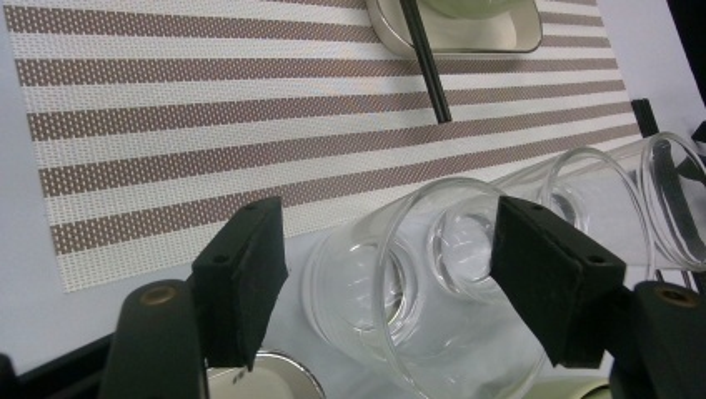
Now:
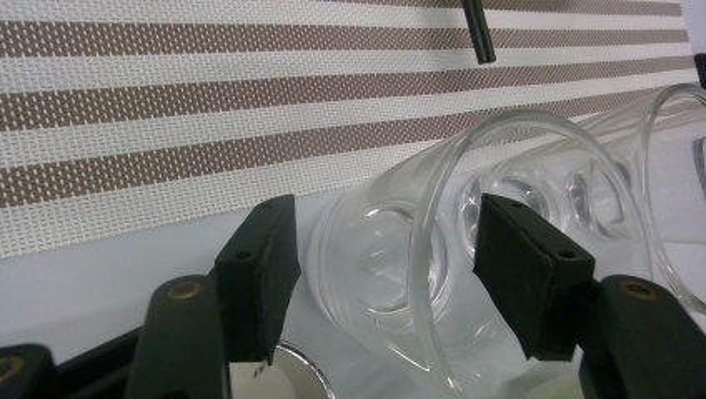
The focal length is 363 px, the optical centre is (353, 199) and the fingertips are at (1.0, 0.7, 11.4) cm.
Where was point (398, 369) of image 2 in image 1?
[383, 376]
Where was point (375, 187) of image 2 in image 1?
[358, 226]
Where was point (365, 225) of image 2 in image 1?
[349, 258]
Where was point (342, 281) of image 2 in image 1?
[330, 304]
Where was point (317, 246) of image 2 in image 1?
[309, 277]
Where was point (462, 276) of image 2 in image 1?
[431, 299]
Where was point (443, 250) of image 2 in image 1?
[414, 277]
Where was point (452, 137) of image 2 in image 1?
[422, 182]
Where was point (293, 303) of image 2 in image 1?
[289, 320]
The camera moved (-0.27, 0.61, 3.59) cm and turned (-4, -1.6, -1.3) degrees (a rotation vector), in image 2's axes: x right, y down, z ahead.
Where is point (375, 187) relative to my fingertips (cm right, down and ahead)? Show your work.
Same point in image 1: (358, 226)
Lens distortion: small
Without the rotation = (358, 226) rotated by (4, 1.6, 1.3) degrees = (368, 201)
Shift in y = 201 - 187 = 14 px
Pixels from centre = 201 - 199 = 2 px
Depth = (focal length * move down - pixels from centre * move ahead) / shift = (363 * 0.61 - 2 * 3.59) / 14 = (221.43 - 7.18) / 14 = 214.25 / 14 = 15.3 cm
Right of the camera = (x - centre x) * depth / focal length = (375 - 353) * 15.3 / 363 = 0.9 cm
Down from the camera = (y - centre y) * depth / focal length = (187 - 199) * 15.3 / 363 = -0.5 cm
From the fingertips = (right, down, depth) - fingertips = (0.9, -0.5, 15.3) - (1.0, 0.7, 11.4) = (-0.1, -1.2, 3.9) cm
Is that point where the fingertips would close? no
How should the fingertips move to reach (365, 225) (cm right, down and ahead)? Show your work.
Same point in image 1: (349, 258)
Lens distortion: small
Without the rotation = (349, 258) rotated by (4, 1.6, 1.3) degrees = (358, 232)
Shift in x = 358 - 365 = -7 px, too small to triangulate
Depth ~ 15.4 cm
Right of the camera = (x - centre x) * depth / focal length = (365 - 353) * 15.4 / 363 = 0.5 cm
Down from the camera = (y - centre y) * depth / focal length = (225 - 199) * 15.4 / 363 = 1.1 cm
From the fingertips = (right, down, depth) - fingertips = (0.5, 1.1, 15.4) - (1.0, 0.7, 11.4) = (-0.5, 0.4, 4.0) cm
Is that point where the fingertips would close? no
